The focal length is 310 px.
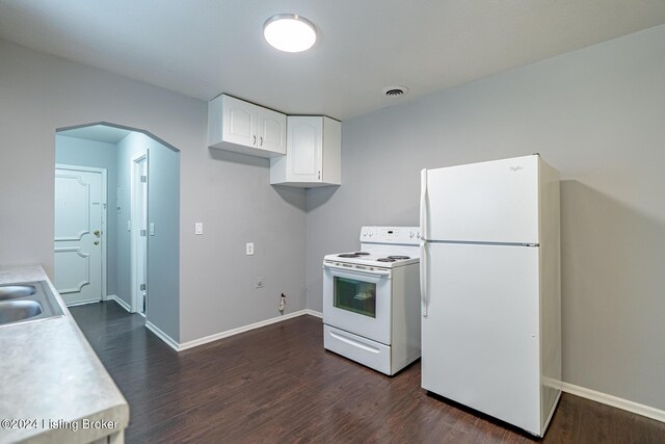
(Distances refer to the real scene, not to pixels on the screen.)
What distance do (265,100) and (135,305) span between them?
3208 mm

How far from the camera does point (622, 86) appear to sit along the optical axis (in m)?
2.08

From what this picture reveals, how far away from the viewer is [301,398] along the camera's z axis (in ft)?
7.07

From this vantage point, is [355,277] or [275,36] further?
[355,277]

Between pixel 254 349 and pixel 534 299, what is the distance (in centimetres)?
235

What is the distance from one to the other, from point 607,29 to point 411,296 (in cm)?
226

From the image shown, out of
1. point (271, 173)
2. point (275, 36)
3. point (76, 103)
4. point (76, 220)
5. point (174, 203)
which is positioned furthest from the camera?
point (76, 220)

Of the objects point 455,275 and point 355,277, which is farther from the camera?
point 355,277

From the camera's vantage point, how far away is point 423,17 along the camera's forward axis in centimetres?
187

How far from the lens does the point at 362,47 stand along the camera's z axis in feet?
7.16

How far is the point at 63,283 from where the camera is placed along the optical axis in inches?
175

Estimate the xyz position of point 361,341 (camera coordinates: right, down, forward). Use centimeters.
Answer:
(24, 101, 266)

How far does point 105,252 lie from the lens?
4812 millimetres

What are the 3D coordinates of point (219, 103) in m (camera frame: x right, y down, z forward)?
(-1.07, -1.13, 2.99)

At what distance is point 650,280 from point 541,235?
34.7 inches

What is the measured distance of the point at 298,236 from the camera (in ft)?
13.3

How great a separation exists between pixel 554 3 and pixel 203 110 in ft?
9.46

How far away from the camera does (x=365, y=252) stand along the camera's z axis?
132 inches

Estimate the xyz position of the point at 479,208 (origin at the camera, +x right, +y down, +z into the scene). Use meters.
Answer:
(0.91, -0.08, 1.95)

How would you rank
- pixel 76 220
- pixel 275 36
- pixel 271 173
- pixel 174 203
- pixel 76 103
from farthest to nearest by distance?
pixel 76 220 → pixel 271 173 → pixel 174 203 → pixel 76 103 → pixel 275 36

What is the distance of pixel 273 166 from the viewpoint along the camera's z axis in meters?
3.67

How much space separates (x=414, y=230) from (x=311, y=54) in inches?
69.3
